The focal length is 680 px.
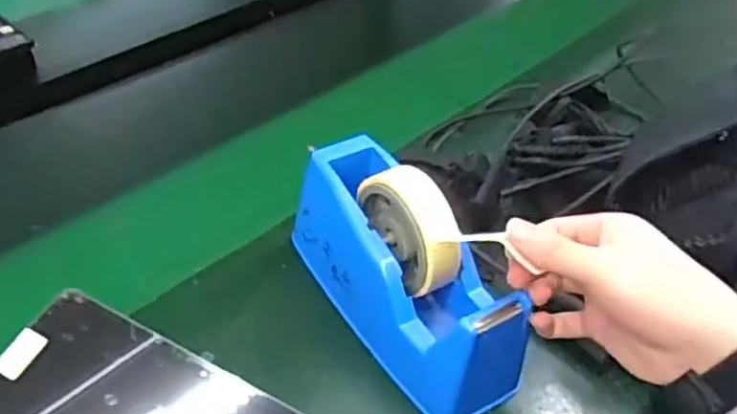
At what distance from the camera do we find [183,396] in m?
0.324

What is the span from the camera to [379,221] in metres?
0.476

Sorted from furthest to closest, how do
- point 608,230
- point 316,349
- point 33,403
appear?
1. point 316,349
2. point 608,230
3. point 33,403

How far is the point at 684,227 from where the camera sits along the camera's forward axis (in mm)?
513

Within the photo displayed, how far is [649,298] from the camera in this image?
13.92 inches

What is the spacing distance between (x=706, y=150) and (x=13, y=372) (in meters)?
0.486

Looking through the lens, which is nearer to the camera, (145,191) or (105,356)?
(105,356)

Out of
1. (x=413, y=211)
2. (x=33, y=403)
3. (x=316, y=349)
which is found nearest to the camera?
(x=33, y=403)

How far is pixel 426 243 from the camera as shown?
1.430 feet

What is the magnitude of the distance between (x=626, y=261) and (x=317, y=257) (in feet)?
0.752

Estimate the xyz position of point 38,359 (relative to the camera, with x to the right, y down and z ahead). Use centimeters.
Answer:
(-15.8, 7.3, 31.7)

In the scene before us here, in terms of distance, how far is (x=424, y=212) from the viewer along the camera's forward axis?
1.442 ft

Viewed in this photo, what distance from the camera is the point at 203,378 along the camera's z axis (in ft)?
1.090

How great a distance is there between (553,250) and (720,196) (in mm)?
203

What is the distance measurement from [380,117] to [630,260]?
0.436m

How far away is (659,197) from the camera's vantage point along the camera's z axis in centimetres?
53.5

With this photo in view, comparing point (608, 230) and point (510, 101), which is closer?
point (608, 230)

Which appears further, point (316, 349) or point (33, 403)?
point (316, 349)

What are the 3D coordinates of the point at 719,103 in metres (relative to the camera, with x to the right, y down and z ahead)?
(0.255, -0.075, 0.514)

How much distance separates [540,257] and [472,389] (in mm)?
104

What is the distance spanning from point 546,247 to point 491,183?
0.678ft

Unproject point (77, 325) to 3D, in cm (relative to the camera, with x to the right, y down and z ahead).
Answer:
(-14.5, 5.9, 32.9)

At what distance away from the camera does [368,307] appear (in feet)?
1.548
